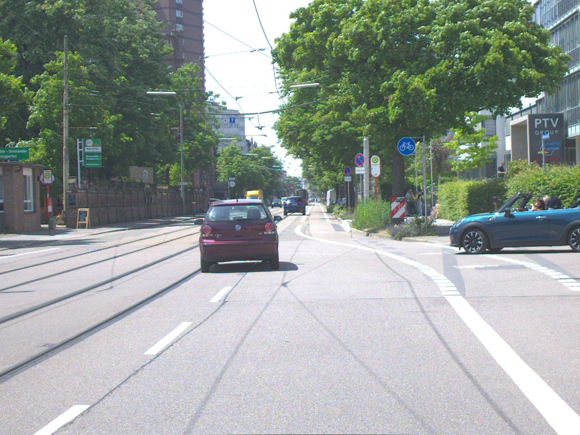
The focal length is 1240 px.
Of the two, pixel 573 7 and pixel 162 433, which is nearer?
pixel 162 433

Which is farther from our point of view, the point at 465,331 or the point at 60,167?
the point at 60,167

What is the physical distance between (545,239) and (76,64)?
52134 millimetres

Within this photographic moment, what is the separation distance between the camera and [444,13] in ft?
143

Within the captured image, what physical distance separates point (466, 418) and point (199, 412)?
1920 millimetres

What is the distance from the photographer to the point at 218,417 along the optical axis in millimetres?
8826

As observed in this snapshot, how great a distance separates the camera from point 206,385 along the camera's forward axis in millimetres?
10290

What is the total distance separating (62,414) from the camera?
8.96 meters

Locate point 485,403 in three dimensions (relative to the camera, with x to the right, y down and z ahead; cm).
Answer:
(150, 141, 948)

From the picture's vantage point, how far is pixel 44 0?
7966cm

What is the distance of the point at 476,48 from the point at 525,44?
2.71 m

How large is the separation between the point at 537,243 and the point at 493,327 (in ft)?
45.5

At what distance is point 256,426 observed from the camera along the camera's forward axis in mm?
8480

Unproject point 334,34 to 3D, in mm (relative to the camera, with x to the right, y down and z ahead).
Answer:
(1609, -6542, 44592)

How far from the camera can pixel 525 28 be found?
43299 millimetres

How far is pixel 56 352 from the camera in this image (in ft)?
42.1

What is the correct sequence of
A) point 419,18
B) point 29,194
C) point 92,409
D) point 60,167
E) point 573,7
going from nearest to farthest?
point 92,409
point 419,18
point 29,194
point 573,7
point 60,167

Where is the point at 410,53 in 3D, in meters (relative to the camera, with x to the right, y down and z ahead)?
(4.12, -5.57, 42.44)

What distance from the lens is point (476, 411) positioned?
9.10 metres

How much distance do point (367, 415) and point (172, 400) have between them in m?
1.62

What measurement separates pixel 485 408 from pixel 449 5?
119 ft

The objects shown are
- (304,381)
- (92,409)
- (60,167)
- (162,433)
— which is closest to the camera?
(162,433)

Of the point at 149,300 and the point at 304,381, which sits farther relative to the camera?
the point at 149,300
